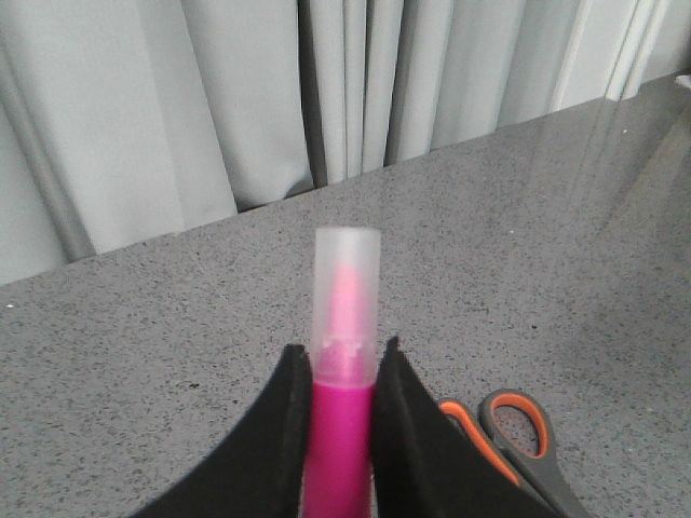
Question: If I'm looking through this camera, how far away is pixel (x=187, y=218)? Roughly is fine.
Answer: about 470 mm

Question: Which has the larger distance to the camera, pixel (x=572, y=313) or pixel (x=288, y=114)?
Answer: pixel (x=288, y=114)

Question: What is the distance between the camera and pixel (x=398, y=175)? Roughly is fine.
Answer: about 576 mm

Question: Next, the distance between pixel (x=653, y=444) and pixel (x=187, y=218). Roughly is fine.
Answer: about 383 mm

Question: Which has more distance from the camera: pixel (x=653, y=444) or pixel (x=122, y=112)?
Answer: pixel (x=122, y=112)

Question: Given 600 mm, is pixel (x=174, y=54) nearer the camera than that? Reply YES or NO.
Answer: YES

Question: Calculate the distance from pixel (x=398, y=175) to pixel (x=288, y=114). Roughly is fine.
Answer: about 136 mm

